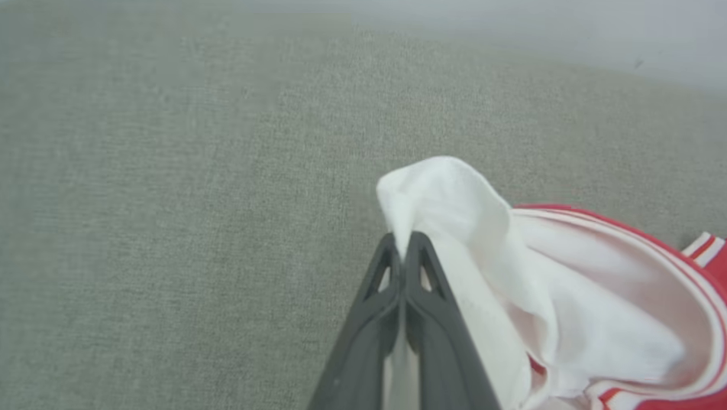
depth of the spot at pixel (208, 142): 20.4 cm
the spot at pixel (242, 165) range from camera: 19.9 cm
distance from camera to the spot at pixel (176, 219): 18.5 cm
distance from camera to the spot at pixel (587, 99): 24.7 cm
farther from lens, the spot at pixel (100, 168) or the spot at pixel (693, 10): The spot at pixel (693, 10)
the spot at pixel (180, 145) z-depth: 20.3 cm
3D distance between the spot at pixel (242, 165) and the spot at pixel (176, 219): 4.0 cm
